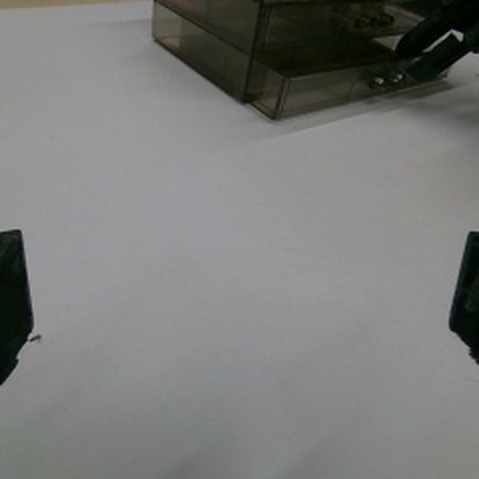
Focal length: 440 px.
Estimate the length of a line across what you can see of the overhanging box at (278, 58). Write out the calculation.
Real size ≈ 19.1 cm
Opposite edges: (180, 58), (412, 58)
Apparent size = 412 - 180 = 232 px
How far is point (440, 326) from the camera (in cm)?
19.0
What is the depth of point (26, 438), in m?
0.133
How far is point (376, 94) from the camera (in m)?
0.364
